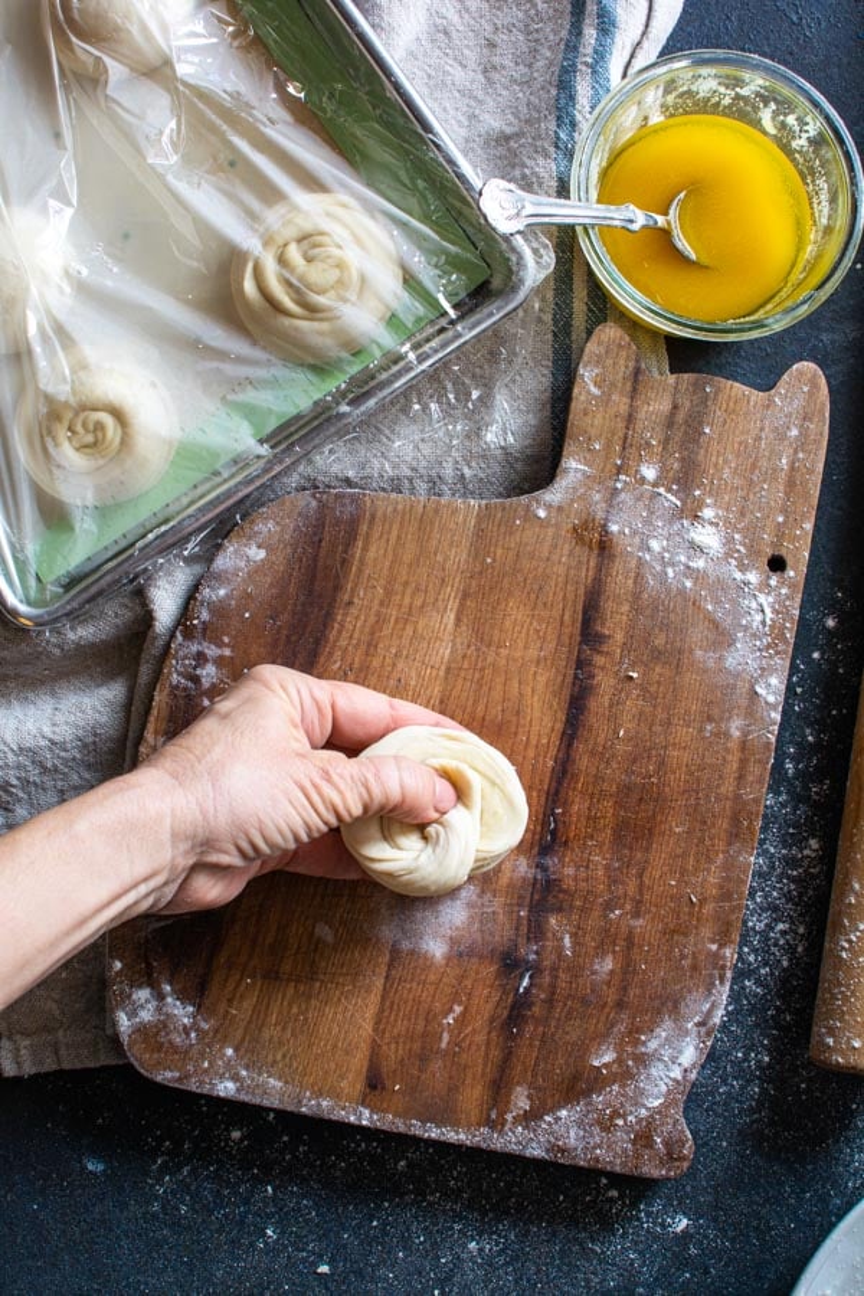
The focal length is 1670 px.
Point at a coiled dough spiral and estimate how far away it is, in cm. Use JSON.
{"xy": [455, 830], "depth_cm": 78.0}
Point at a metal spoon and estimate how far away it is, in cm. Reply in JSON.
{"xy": [566, 212], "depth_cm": 82.0}
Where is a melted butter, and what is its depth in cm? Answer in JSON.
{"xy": [713, 218], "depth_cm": 85.2}
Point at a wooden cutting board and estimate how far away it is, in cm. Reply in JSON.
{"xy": [599, 758], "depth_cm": 83.6}
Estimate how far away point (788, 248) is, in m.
0.856
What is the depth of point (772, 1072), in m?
0.879
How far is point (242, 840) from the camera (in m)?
0.742
